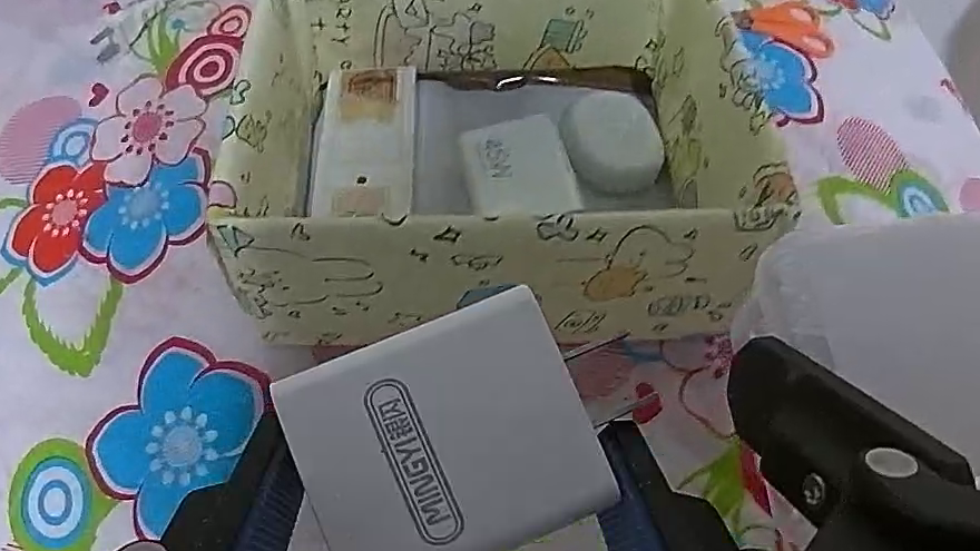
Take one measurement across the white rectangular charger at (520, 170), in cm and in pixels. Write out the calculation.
Actual size ~ 4.7 cm
Edge pixels: (464, 184), (569, 159)
Apparent size = sqrt((569 - 464)**2 + (184 - 159)**2) = 108 px
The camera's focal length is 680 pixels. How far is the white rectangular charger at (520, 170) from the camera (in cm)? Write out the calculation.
Depth = focal length * actual size / apparent size = 680 * 4.7 / 108 = 29.6 cm
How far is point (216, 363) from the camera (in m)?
0.28
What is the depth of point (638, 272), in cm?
22.3
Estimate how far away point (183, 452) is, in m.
0.26
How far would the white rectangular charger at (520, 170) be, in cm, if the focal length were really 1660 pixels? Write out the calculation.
Depth = focal length * actual size / apparent size = 1660 * 4.7 / 108 = 72.2 cm
